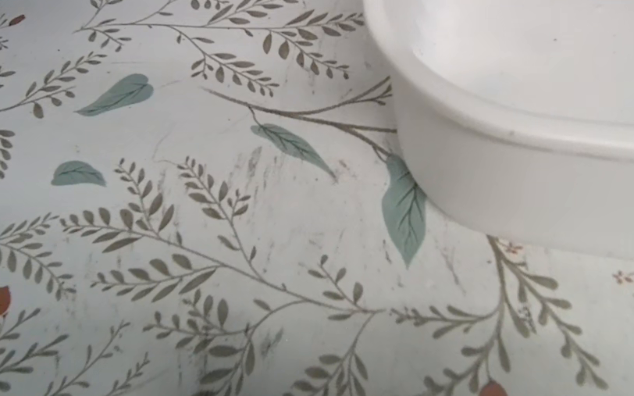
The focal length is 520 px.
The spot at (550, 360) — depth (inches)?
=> 5.7 inches.
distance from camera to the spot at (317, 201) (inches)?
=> 7.2 inches.
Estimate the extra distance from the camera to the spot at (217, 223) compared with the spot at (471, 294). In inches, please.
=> 0.9 inches.
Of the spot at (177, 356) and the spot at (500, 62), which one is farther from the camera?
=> The spot at (500, 62).
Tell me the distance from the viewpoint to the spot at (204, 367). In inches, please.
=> 6.2 inches.
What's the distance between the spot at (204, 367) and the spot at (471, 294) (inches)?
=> 3.2 inches.
